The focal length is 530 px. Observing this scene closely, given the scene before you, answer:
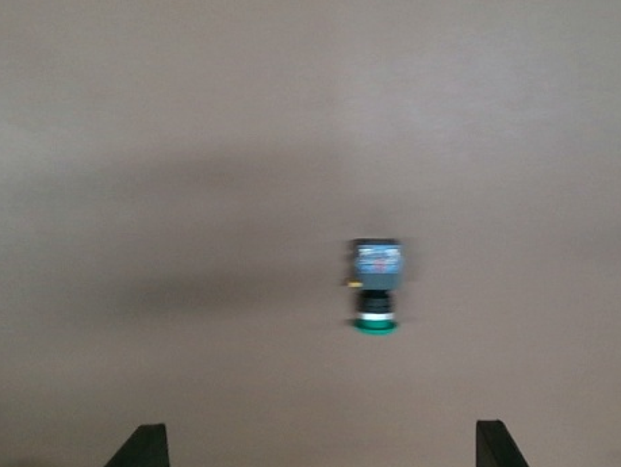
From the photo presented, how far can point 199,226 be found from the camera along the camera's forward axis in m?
0.462

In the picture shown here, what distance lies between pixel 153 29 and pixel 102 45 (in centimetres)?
4.4

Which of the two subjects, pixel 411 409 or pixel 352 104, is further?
pixel 411 409

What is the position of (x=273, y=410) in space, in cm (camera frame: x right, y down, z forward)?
(-3.4, 16.5, 49.1)

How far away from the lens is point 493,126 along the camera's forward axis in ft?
1.417

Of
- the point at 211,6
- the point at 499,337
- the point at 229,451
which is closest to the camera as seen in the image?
the point at 211,6

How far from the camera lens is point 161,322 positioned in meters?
0.480

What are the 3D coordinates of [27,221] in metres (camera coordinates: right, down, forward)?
(-0.241, -0.010, 0.469)

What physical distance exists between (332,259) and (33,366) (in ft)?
0.947

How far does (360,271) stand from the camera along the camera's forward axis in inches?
17.08

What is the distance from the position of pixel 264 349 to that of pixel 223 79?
23.8 centimetres

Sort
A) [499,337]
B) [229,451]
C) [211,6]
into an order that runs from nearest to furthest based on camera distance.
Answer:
[211,6], [499,337], [229,451]

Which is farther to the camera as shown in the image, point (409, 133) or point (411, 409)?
point (411, 409)

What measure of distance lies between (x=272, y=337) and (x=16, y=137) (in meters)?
0.273

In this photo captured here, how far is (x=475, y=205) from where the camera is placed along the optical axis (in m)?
0.445

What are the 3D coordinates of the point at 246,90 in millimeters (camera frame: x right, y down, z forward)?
(-52, -118, 438)

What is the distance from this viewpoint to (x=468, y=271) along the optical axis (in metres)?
0.456

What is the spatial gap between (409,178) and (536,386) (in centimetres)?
23.2

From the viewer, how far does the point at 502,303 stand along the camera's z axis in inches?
18.12

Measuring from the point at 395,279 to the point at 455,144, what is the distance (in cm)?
12.5

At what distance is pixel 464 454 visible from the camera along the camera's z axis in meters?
0.490

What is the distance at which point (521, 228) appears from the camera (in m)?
0.447

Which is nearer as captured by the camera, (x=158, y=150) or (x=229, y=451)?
(x=158, y=150)
